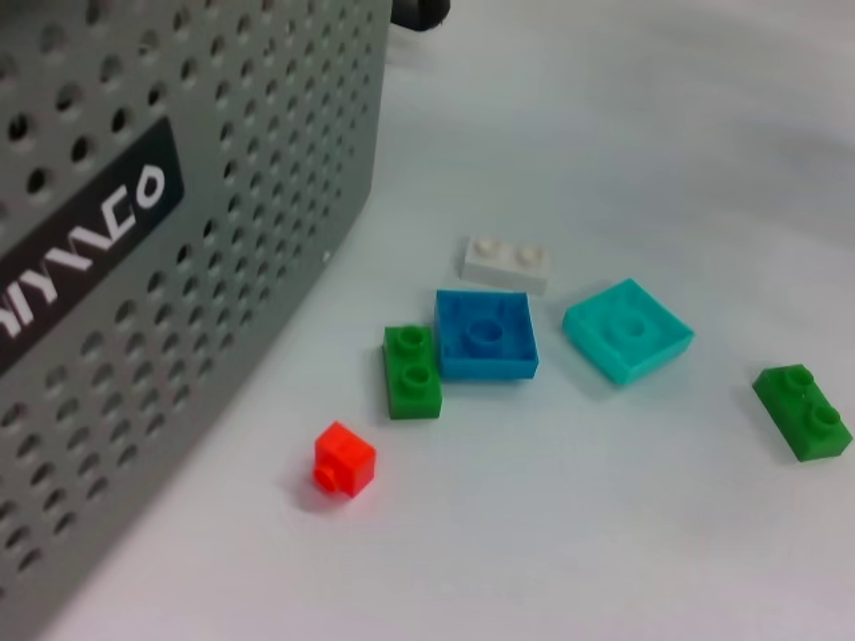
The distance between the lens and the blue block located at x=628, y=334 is 27.7 cm.
